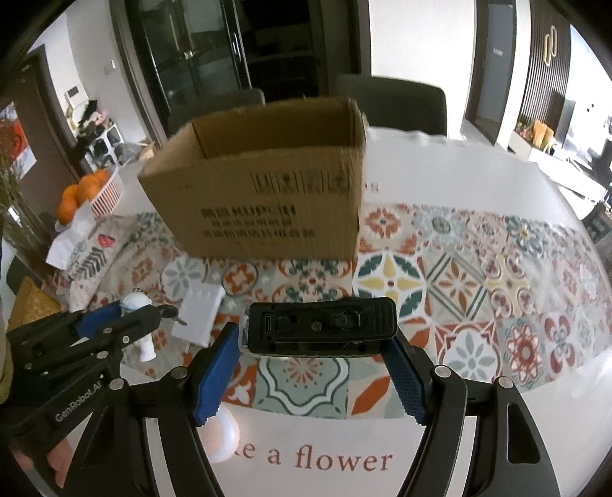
(1) Camera-to-surface at column 127, row 140 range, in centimeters? Digits only.
Solution: 128.9
(2) Is the surface at column 324, row 225 nearer the camera than the surface at column 211, row 371 is? True or false?
Solution: false
(3) How much larger is the depth of the surface at column 353, row 66 than that of the surface at column 238, row 226, in centimeters? Digits only.
Solution: 81.1
(4) If I drew a straight line from the surface at column 202, row 127 to the surface at column 233, row 258, how long would it be, in centimeters? Digits only.
Solution: 20.1
(5) how far apart the surface at column 353, row 66 and the surface at column 211, row 371
In centimeters, please. Digits only.
Solution: 161.3
(6) Please tell me the depth of the surface at column 202, row 127 as seen from the camera. In centimeters, please. Digits only.
Solution: 27.7
(7) Depth of the surface at column 233, row 258 from the viewer, in centimeters? Digits only.
Solution: 30.1
